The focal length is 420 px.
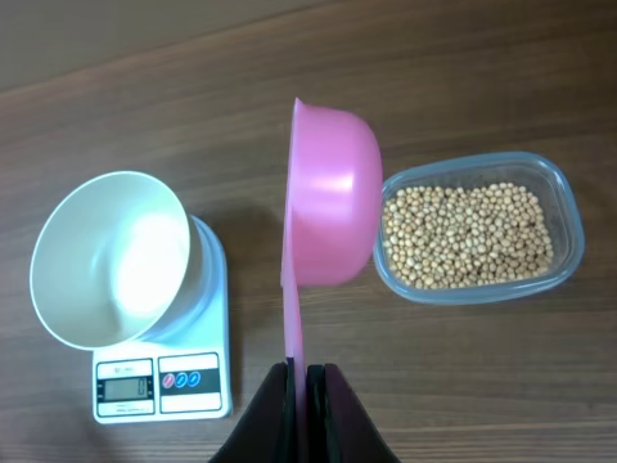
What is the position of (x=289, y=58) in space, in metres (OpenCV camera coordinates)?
(-0.023, -0.218, 0.523)

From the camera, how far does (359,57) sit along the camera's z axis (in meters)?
0.498

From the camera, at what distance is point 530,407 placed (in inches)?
13.86

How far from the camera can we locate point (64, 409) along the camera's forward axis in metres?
0.455

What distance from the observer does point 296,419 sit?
0.251ft

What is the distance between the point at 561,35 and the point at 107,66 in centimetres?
58.5

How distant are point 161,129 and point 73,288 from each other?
0.758 ft

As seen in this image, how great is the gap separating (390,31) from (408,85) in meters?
0.081

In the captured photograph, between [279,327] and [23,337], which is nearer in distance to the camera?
[279,327]

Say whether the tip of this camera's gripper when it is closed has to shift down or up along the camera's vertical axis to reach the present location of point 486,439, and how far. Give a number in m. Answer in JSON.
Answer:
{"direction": "down", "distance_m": 0.142}

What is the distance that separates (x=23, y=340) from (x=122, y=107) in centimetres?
32.1

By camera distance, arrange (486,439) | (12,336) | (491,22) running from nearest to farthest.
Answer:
1. (486,439)
2. (491,22)
3. (12,336)

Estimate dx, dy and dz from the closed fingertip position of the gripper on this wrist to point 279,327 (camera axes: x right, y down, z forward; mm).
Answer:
(-29, 63, 329)

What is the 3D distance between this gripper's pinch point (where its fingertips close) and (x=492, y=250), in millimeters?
307

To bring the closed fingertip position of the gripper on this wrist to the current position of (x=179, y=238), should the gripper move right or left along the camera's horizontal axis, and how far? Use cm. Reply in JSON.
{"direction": "left", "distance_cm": 13.4}

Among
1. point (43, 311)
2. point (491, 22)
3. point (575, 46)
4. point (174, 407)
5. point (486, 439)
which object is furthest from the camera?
point (491, 22)

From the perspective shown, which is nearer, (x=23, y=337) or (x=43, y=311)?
(x=43, y=311)

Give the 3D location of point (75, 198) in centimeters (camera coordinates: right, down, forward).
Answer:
(-23.0, -3.2, 40.7)

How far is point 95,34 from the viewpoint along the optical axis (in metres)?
0.554

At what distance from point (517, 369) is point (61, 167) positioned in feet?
1.948

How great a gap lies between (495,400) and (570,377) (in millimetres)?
65

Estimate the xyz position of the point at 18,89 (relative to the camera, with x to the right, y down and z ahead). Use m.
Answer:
(-0.445, -0.218, 0.632)

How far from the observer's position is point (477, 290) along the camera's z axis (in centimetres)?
32.4

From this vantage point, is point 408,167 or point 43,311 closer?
point 43,311

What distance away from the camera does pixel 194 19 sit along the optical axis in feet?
1.799

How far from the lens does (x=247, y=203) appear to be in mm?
476

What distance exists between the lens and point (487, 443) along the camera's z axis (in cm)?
35.2
